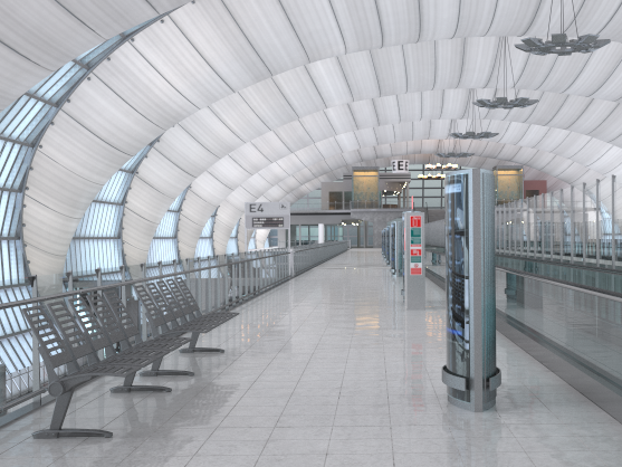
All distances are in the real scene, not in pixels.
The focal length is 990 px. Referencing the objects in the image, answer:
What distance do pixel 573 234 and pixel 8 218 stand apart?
35.6m

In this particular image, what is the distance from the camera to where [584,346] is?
870 cm

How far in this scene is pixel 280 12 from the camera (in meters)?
45.4

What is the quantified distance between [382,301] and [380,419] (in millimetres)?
13662

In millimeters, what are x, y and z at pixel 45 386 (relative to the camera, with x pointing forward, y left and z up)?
(8724, 2271, -1309)

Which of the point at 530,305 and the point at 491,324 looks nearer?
the point at 491,324

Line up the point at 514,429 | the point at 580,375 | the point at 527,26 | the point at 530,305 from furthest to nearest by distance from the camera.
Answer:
the point at 527,26 > the point at 530,305 > the point at 580,375 > the point at 514,429

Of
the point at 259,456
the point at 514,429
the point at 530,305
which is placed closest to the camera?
the point at 259,456

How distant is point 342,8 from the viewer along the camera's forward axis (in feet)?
150

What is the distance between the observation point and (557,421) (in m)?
7.11

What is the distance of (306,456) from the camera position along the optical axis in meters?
6.18

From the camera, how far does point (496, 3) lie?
46.5 m

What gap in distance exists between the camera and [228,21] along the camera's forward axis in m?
45.1

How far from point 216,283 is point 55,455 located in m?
11.6

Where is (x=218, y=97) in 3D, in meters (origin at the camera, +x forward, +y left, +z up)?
(51.50, 4.73, 6.99)

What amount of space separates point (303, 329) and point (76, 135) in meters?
34.8

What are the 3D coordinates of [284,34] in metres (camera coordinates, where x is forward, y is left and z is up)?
(46.86, 1.24, 9.39)

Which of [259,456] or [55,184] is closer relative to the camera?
[259,456]

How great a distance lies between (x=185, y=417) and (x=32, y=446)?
1290 mm

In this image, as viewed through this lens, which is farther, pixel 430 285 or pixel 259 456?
pixel 430 285

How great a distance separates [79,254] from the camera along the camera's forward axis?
58.2 m

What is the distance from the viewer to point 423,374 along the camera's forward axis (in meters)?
9.69

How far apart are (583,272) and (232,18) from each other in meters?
33.0
